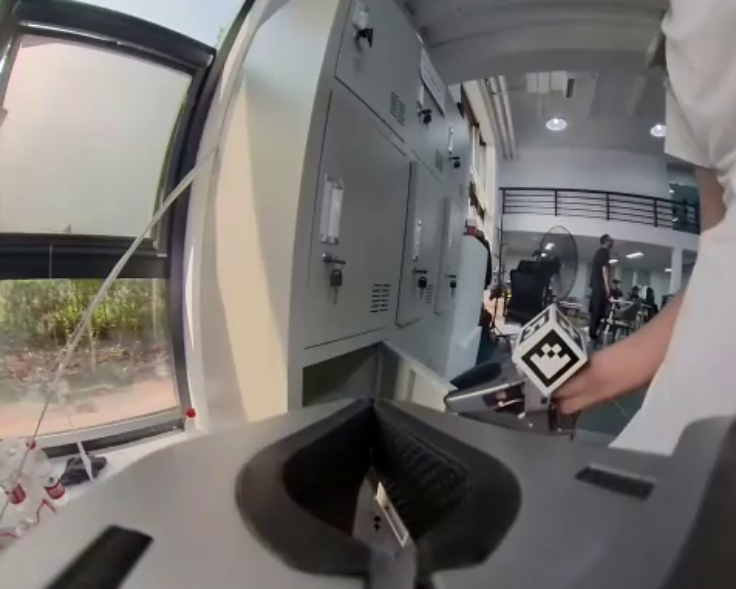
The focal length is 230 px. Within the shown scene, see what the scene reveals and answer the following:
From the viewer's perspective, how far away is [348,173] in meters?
0.367

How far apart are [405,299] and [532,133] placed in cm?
676.9

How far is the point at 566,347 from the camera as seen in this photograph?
221 millimetres

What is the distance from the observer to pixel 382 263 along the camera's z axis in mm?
491

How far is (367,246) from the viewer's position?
0.440 m

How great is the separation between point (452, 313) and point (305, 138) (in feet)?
2.987

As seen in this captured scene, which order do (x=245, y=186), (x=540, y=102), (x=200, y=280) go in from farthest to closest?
1. (x=540, y=102)
2. (x=200, y=280)
3. (x=245, y=186)

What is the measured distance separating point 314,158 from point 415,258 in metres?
0.364

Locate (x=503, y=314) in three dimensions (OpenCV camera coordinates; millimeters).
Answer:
(1855, 281, 2948)

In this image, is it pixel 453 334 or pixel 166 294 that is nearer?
pixel 166 294

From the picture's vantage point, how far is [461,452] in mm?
57

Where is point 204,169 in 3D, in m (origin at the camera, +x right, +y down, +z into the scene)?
(-0.485, -0.372, 0.561)

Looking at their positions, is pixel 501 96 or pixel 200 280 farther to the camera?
pixel 501 96

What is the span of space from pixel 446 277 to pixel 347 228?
0.536 meters

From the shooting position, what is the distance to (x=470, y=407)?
0.297 m

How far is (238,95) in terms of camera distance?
1.478 ft

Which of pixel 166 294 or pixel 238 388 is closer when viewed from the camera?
pixel 238 388

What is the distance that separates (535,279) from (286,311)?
3196mm

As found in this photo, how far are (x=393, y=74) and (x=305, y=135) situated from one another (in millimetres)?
355

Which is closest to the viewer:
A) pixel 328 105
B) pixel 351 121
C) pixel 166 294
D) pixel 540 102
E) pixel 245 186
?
pixel 328 105

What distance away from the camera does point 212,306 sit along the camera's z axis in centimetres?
50.1

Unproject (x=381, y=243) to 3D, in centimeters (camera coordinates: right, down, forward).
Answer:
(2.7, -10.6, 47.7)

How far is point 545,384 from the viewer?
0.231m
